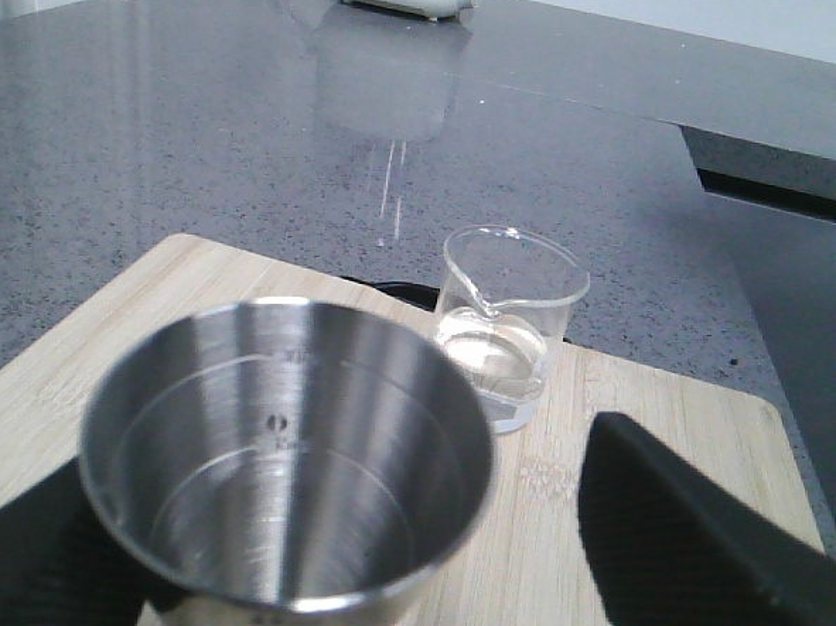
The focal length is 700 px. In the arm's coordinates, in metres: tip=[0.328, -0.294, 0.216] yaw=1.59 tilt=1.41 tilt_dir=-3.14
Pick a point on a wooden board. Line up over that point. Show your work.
Wooden board: pixel (519, 573)
Going straight down, the gripper lands at: (381, 456)
Gap right in the picture ≈ 0.052 m
Gap up in the picture ≈ 0.046 m (as if seen from straight overhead; perspective puts the point's pixel below the landing spot)
Picture right, in the arm's axes = (cos(yaw), sin(yaw)) = (cos(1.59), sin(1.59)) = (-0.019, 1.000)
Picture up, in the arm's axes = (-sin(yaw), cos(yaw)) = (-1.000, -0.019)
Move = gap right * picture right + gap up * picture up = 0.052 * (-0.019, 1.000) + 0.046 * (-1.000, -0.019) = (-0.047, 0.051) m
New position = tip + move = (0.328, -0.294) + (-0.047, 0.051) = (0.281, -0.243) m
Length of the move = sqrt((-0.047)^2 + 0.051^2) = 0.069 m
Lined up before moving (within 0.02 m)? 0.069 >= 0.02, so no
